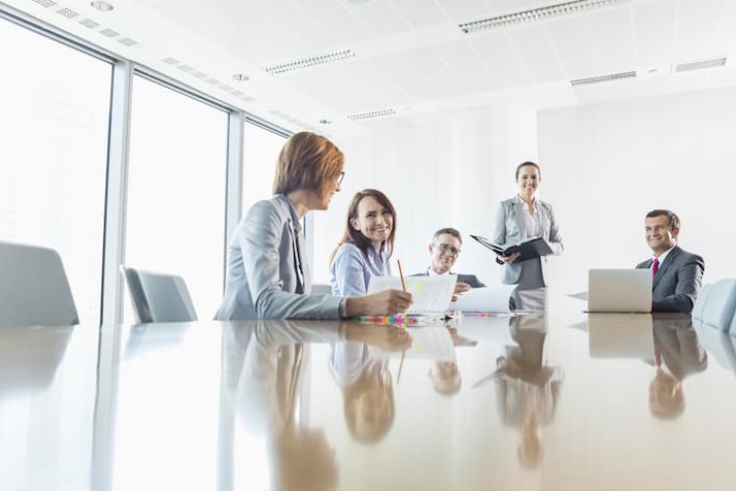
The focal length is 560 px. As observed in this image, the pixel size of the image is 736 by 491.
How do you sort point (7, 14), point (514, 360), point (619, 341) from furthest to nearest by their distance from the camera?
1. point (7, 14)
2. point (619, 341)
3. point (514, 360)

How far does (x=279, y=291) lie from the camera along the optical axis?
173 centimetres

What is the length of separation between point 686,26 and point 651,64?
850mm

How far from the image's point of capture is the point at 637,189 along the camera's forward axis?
6.70m

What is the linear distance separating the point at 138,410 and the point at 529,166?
4609mm

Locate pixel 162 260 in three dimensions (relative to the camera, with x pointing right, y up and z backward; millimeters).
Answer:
(-2077, -151, -5696)

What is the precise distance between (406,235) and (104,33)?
442 cm

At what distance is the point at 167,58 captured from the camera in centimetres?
513

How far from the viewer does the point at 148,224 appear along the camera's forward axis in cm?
547

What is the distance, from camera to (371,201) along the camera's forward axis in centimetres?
250

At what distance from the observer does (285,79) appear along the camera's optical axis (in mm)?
5679

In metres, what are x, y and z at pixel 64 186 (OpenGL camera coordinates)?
(-2.55, 0.50, -4.76)

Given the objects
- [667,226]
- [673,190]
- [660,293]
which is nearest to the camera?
[660,293]

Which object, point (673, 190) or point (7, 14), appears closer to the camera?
point (7, 14)

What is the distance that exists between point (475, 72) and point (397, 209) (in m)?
2.69

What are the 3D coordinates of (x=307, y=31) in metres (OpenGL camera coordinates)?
(-0.49, 1.76, -4.60)

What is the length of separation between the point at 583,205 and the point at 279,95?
3941 mm

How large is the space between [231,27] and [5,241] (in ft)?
11.7

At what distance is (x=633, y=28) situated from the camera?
4.55 metres

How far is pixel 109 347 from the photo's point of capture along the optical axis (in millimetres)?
664

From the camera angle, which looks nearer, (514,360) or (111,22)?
(514,360)

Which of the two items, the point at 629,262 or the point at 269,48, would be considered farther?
the point at 629,262

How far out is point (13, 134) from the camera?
173 inches
